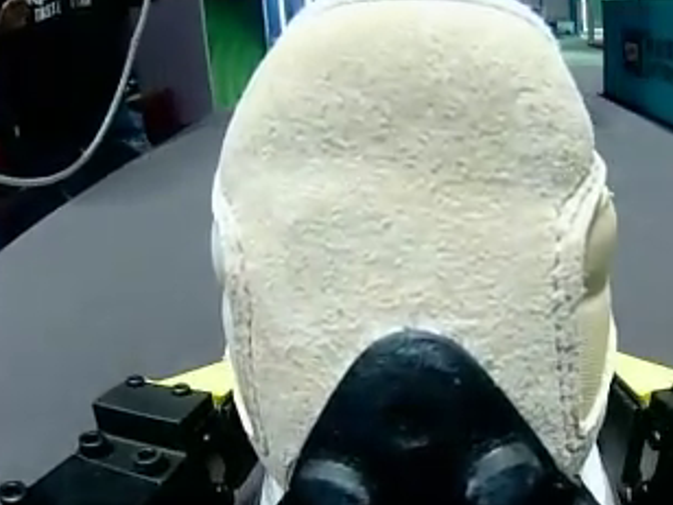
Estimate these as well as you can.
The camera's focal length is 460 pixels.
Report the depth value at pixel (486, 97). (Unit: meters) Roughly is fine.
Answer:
approximately 0.06 meters
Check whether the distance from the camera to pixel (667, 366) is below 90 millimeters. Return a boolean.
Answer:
false
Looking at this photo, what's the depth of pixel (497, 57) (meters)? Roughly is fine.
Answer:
approximately 0.06 meters
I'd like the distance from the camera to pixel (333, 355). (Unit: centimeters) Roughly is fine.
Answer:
approximately 7 centimeters
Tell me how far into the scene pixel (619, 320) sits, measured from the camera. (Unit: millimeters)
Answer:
approximately 159 millimeters
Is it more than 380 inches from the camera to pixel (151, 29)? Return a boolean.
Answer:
false
